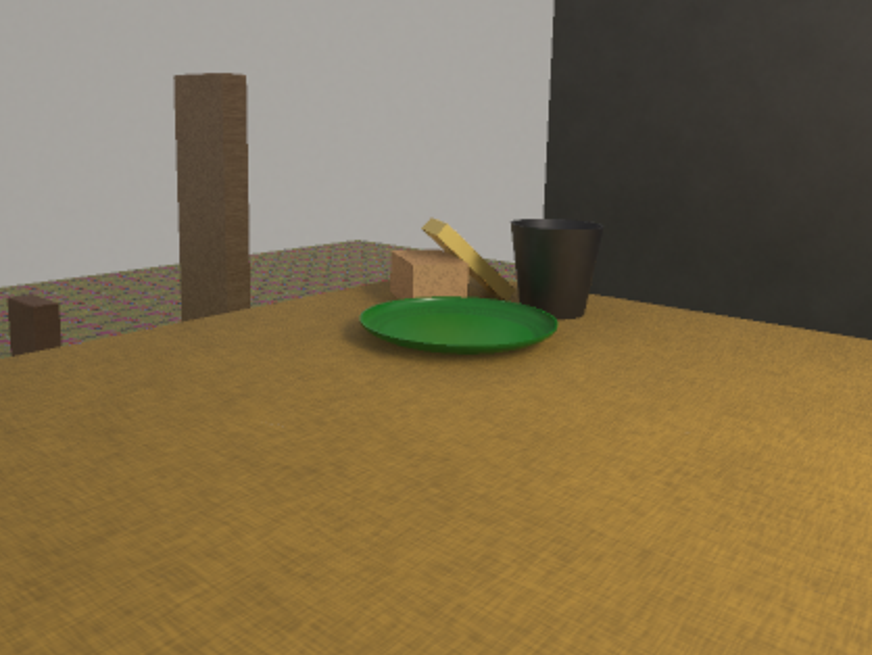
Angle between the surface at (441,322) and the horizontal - 1 degree
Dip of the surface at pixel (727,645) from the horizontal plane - 0 degrees
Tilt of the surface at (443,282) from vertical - 0 degrees
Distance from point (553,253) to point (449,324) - 0.115 meters
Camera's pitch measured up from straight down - 75 degrees
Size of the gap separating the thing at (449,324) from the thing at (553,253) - 0.020 meters
